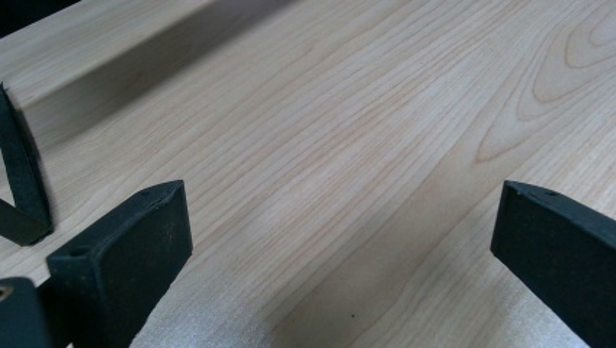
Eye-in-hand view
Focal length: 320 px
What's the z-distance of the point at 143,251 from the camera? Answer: 7.1 centimeters
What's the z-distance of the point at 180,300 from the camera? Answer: 15.8 centimeters
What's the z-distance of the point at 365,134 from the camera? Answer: 20.2 centimeters
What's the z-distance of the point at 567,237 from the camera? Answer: 6.9 centimeters
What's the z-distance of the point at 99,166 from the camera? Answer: 22.5 centimeters
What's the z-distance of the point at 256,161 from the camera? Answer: 20.3 centimeters
